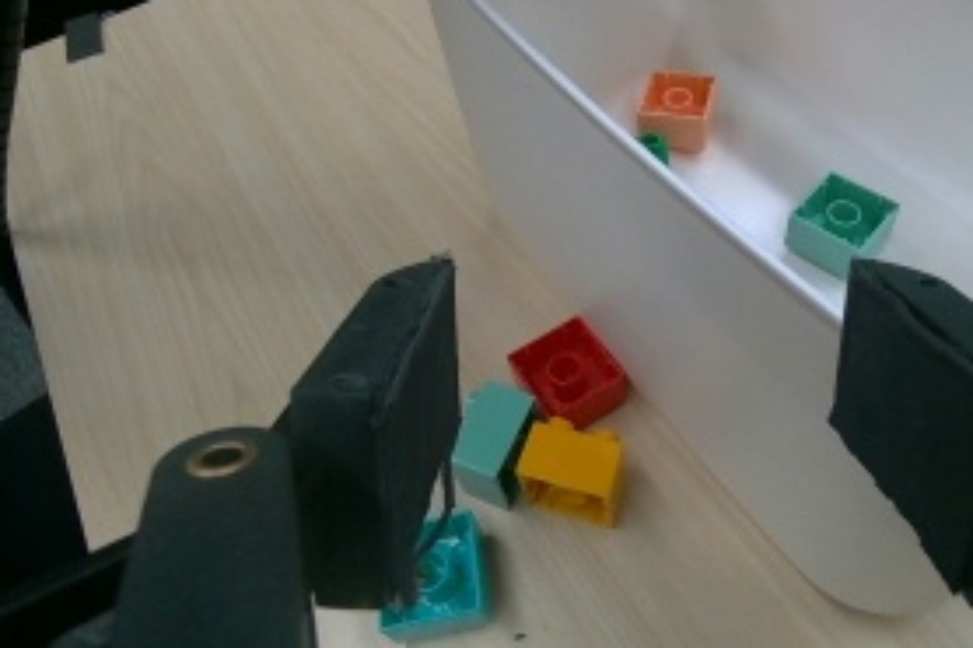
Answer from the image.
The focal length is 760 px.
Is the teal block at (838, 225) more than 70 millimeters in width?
No.
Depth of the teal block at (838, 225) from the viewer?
Approximately 300 millimeters.
